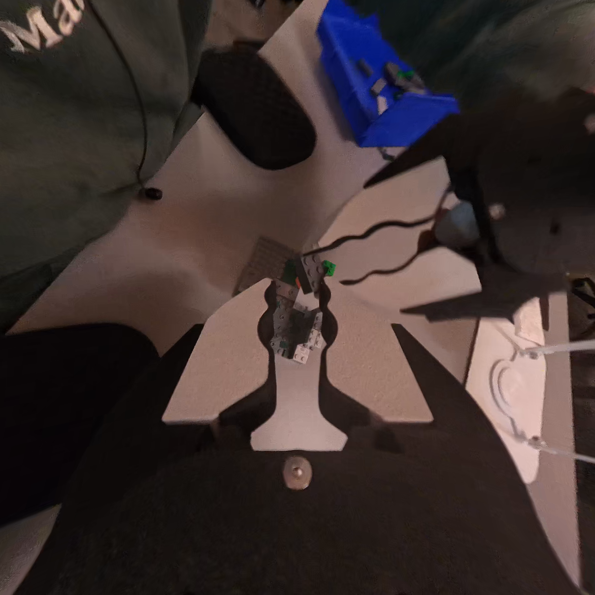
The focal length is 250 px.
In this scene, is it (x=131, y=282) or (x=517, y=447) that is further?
(x=517, y=447)

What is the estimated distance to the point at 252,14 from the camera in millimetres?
1468

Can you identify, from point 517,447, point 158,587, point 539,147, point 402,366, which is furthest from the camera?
point 517,447

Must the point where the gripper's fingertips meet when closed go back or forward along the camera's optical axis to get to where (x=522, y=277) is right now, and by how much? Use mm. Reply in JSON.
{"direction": "back", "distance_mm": 26}

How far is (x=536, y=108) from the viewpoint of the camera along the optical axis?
106mm

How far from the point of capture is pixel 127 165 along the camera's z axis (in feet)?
0.70

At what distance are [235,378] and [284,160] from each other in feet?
1.09

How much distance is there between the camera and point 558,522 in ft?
1.21

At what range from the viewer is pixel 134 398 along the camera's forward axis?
0.222 ft

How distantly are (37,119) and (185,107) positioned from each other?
20.2 cm

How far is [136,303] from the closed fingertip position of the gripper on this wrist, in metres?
0.18

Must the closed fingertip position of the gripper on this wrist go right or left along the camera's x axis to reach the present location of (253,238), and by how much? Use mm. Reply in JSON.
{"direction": "left", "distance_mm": 53}

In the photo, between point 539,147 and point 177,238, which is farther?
point 177,238

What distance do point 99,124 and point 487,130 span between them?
0.24 metres

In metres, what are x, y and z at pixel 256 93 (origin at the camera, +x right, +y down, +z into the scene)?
(-0.055, -0.275, 0.337)

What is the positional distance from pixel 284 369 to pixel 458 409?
0.22 m

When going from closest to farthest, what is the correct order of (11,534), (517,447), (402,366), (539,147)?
1. (402,366)
2. (539,147)
3. (11,534)
4. (517,447)

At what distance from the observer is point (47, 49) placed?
130 millimetres

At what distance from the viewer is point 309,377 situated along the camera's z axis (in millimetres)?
283

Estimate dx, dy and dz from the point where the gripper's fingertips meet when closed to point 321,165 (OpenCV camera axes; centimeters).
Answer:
(3.5, -18.9, 22.8)

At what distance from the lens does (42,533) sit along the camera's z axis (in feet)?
0.59

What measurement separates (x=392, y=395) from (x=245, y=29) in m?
2.08

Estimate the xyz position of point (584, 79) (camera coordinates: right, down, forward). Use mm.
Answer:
(162, -123, 141)

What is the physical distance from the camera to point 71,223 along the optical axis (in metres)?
0.20

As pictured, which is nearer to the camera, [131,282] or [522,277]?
[522,277]

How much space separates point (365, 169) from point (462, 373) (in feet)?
1.15

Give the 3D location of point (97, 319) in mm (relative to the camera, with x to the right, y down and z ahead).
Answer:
(-180, 19, 224)
